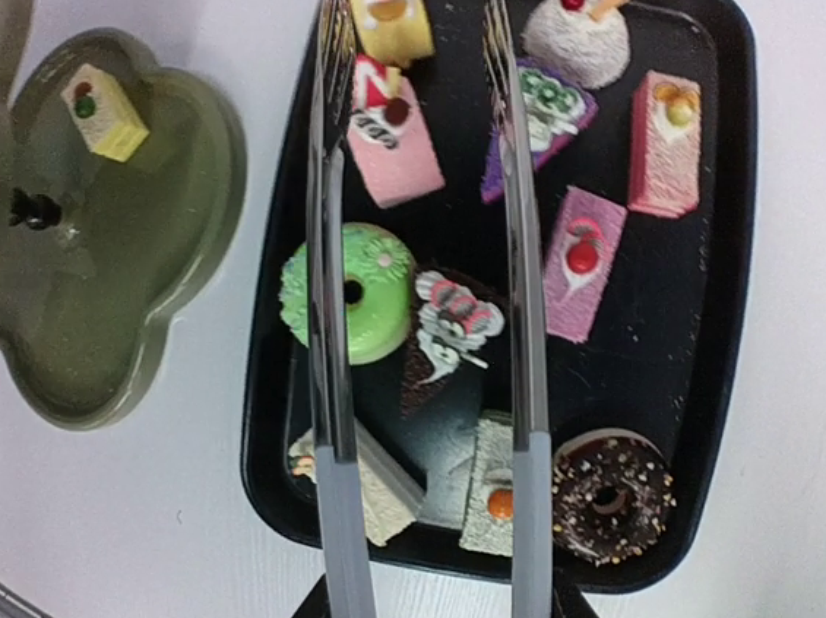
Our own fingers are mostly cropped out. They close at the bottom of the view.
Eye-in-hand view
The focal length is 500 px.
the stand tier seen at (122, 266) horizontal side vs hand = left
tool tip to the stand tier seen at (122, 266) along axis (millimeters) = 203
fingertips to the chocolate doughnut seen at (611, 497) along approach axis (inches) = 5
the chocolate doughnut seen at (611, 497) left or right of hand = right
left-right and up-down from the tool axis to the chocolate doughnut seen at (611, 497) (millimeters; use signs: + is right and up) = 85, -89
